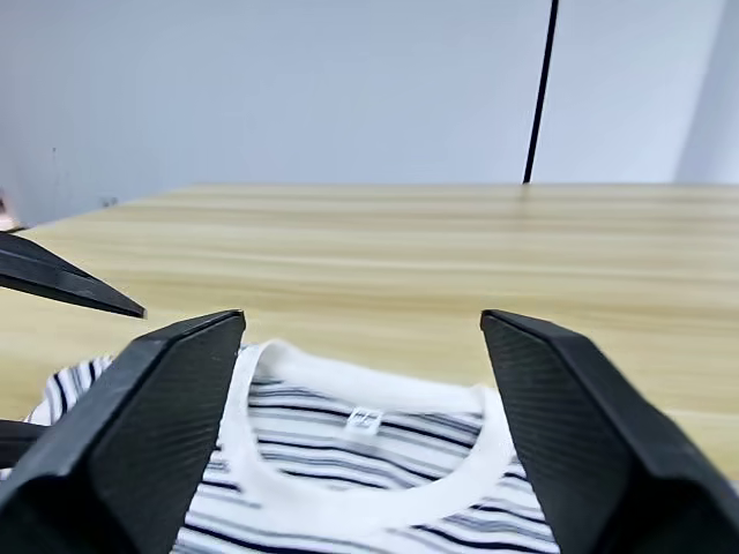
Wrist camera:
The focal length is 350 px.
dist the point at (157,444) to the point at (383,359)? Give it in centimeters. 20.6 centimeters or so.
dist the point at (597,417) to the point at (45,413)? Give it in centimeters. 28.8 centimeters or so.
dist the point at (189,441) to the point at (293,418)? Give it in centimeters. 13.4 centimeters or so.
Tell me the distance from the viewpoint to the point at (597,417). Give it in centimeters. 5.6 centimeters from the camera.
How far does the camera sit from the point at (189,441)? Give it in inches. Roughly 2.9 inches.
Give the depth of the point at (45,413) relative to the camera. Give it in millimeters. Looks like 213 millimeters.
